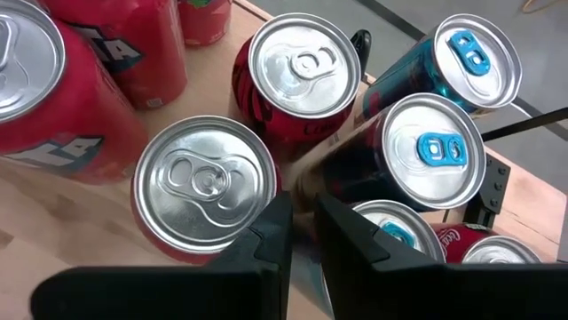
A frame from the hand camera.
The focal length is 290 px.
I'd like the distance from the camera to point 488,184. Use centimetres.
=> 31.1 cm
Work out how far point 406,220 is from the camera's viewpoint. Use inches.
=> 4.5 in
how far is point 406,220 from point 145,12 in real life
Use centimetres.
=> 15.1 cm
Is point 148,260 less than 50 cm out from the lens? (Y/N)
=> Y
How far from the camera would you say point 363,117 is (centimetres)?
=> 20.9 cm
